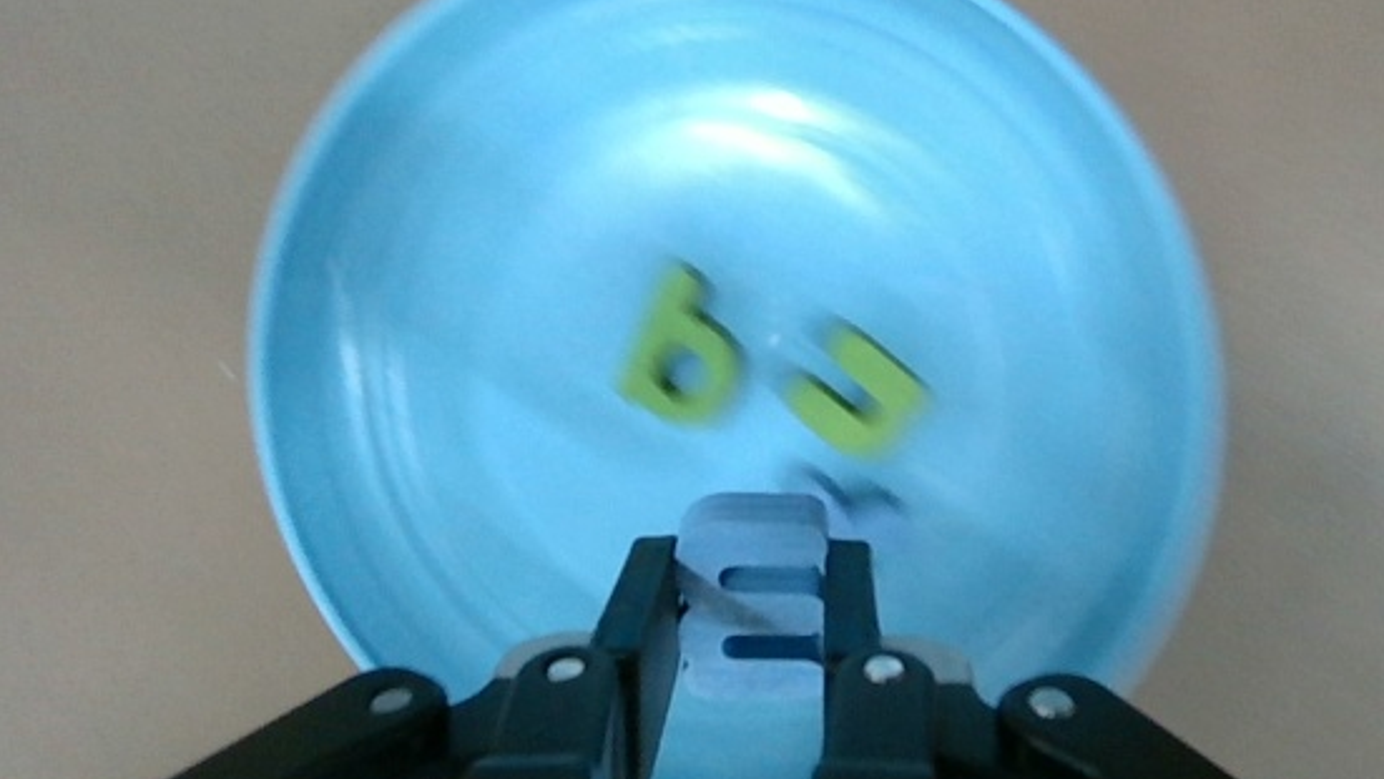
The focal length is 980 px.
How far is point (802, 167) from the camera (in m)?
0.210
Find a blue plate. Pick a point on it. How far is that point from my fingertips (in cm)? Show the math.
Where the fingertips would meet: at (748, 633), depth ≈ 16.4 cm
Blue plate: at (704, 202), depth ≈ 21.2 cm
Forward = object depth - fingertip depth = 21.2 - 16.4 = 4.8 cm
Right of the fingertips ≈ -1.2 cm
Down from the fingertips ≈ -7.6 cm
Distance = √(forward² + right² + down²) = √(4.8² + (-1.2)² + (-7.6)²) = 9.1 cm
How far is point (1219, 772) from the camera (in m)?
0.099
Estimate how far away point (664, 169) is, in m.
0.212
